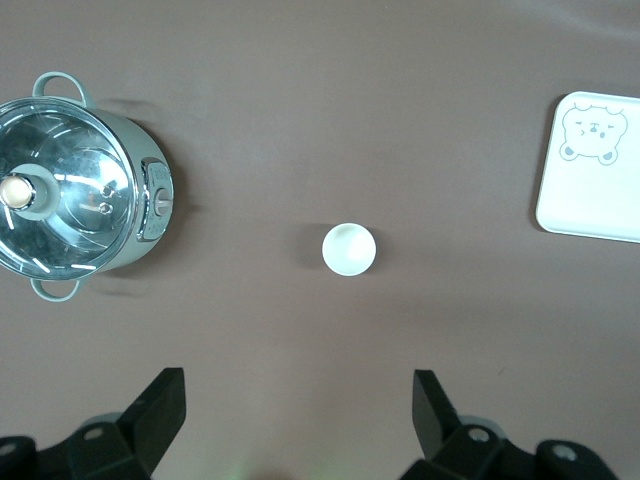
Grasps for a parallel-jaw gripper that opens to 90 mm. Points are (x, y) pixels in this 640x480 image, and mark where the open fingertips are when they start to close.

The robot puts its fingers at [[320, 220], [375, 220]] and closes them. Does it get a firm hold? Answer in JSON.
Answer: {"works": false, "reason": "slips"}

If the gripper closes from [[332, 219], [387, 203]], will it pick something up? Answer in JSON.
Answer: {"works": false, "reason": "slips"}

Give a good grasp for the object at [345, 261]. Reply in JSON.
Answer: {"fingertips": [[321, 254], [375, 237]]}

